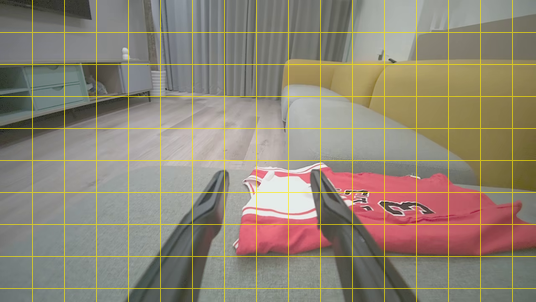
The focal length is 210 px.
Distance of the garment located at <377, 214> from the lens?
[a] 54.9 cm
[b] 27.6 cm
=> [b]
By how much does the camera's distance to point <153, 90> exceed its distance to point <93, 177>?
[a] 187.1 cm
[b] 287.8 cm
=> [a]
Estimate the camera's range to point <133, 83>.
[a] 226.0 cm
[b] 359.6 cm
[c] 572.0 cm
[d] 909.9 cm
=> [a]
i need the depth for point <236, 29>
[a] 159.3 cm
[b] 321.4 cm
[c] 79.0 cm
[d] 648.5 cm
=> [b]
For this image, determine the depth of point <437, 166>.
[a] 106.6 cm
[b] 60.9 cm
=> [b]
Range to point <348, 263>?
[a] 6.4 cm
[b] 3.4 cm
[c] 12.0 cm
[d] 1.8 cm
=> [a]
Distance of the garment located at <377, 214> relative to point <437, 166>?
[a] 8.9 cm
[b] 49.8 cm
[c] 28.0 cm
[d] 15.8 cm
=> [b]
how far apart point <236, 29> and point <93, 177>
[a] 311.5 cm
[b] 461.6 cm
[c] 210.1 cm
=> [a]
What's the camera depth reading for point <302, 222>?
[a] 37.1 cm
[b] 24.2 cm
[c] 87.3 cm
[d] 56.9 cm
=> [b]
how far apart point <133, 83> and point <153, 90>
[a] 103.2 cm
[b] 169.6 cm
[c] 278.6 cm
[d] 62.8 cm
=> [d]
